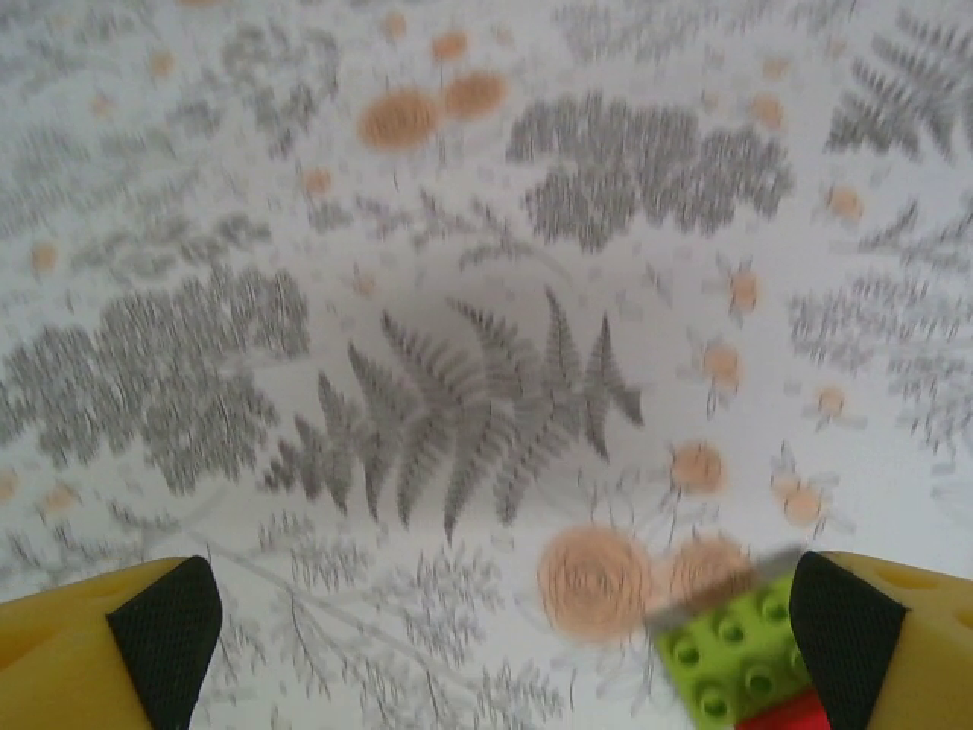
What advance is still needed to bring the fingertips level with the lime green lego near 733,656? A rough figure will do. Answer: 6 cm
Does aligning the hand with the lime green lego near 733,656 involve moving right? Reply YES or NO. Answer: YES
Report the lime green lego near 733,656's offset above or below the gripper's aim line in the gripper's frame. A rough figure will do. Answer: down 9 cm
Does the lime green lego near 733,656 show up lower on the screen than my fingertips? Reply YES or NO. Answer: YES
